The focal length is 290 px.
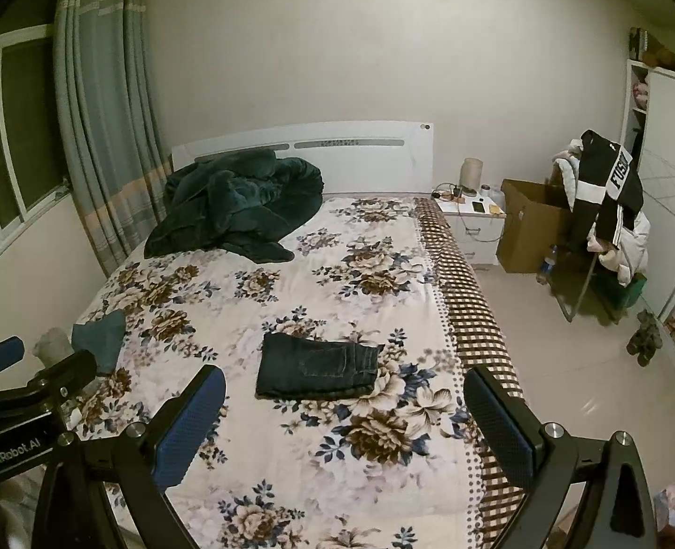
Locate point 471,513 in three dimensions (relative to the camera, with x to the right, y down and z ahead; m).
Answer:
(0.310, 0.554, 0.449)

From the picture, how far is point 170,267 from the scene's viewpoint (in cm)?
138.2

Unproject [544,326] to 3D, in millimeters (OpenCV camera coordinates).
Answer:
(1438, 345, 1622)

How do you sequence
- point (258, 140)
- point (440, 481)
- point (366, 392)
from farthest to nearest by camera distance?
1. point (258, 140)
2. point (366, 392)
3. point (440, 481)

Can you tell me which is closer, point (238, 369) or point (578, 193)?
point (238, 369)

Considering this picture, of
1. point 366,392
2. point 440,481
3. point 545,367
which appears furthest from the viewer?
point 545,367

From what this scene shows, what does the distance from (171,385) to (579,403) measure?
2.04 m

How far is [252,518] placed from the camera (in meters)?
0.49

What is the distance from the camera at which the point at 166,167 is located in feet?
6.55

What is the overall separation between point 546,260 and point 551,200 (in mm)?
603

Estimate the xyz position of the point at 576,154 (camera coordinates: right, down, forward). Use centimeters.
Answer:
(167.7, -87.8, 139.4)

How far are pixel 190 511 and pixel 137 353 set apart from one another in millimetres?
690

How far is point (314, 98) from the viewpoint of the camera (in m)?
1.76

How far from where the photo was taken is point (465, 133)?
1.83 meters

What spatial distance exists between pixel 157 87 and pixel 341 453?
102.85 inches

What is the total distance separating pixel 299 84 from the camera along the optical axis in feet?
5.57

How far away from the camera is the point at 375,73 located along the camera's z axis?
162.2 cm

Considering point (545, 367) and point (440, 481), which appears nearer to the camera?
point (440, 481)

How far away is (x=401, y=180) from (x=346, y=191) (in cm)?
42.0

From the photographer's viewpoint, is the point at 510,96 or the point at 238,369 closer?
the point at 238,369

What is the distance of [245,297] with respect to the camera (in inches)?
44.82

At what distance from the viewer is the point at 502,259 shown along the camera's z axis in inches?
85.48

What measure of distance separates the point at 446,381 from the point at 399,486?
0.33 metres
